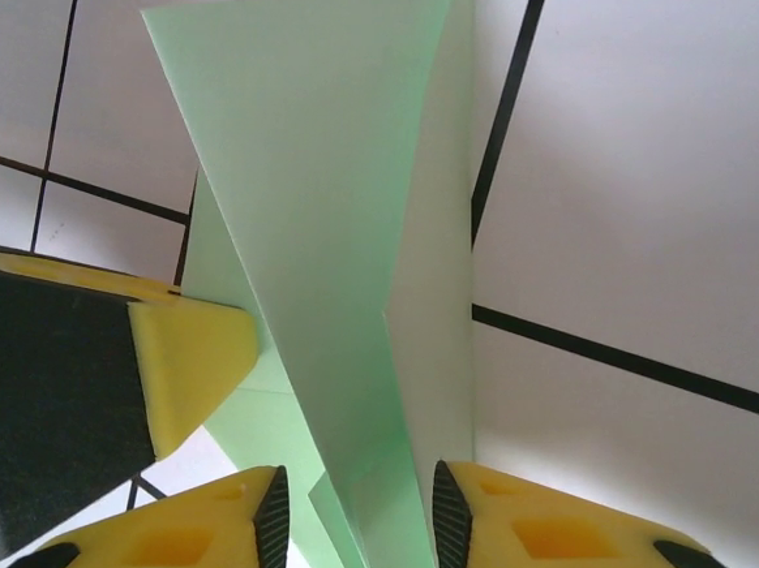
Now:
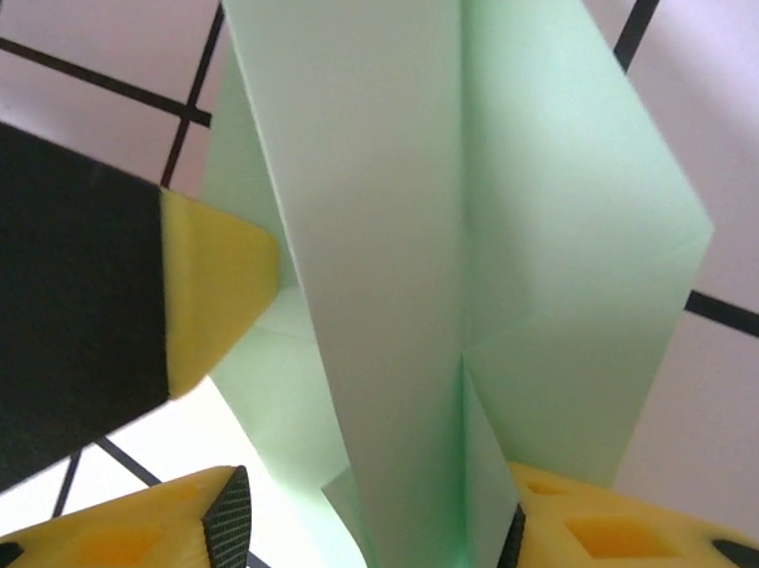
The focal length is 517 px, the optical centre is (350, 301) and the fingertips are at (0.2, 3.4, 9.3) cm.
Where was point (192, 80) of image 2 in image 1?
[191, 196]
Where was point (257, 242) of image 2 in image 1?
[232, 323]
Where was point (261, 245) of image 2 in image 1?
[237, 323]
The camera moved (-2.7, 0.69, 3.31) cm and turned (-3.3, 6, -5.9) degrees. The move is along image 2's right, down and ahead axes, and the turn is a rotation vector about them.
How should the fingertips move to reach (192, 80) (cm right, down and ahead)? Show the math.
Match in image 1: (191, 196)
Lens distortion: small
Without the rotation = (191, 196) rotated by (3.3, -6, 5.9) degrees = (141, 140)
Disparity in y = 140 − 80 = 60 px
Pixels from centre = 140 − 301 = -161 px
Depth = (focal length × move down − pixels from centre × move ahead) ÷ disparity = (517 × 0.69 − (-161) × 3.31) ÷ 60 = (356.73 − (-532.91)) ÷ 60 = 889.64 ÷ 60 = 14.8 cm
Right of the camera = (x − centre x) × depth ÷ focal length = (192 − 350) × 14.8 ÷ 517 = -4.5 cm
Down from the camera = (y − centre y) × depth ÷ focal length = (80 − 301) × 14.8 ÷ 517 = -6.3 cm
Offset = (right, down, depth) − fingertips = (-4.5, -6.3, 14.8) − (0.2, 3.4, 9.3) = (-4.7, -9.7, 5.5) cm
Would the fingertips close on that exact spot? no
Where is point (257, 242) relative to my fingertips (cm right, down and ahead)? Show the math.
Match in image 1: (232, 323)
Lens distortion: small
Without the rotation = (232, 323) rotated by (3.3, -6, 5.9) degrees = (173, 278)
Disparity in x = 173 − 257 = -84 px
Pixels from centre = 173 − 350 = -177 px
Depth = (focal length × move right − pixels from centre × move ahead) ÷ disparity = (517 × (-2.7) − (-177) × 3.31) ÷ (-84) = (-1395.9 − (-585.87)) ÷ (-84) = -810.03 ÷ (-84) = 9.6 cm
Right of the camera = (x − centre x) × depth ÷ focal length = (257 − 350) × 9.6 ÷ 517 = -1.7 cm
Down from the camera = (y − centre y) × depth ÷ focal length = (242 − 301) × 9.6 ÷ 517 = -1.1 cm
Offset = (right, down, depth) − fingertips = (-1.7, -1.1, 9.6) − (0.2, 3.4, 9.3) = (-1.9, -4.5, 0.3) cm
Would the fingertips close on that exact spot? no
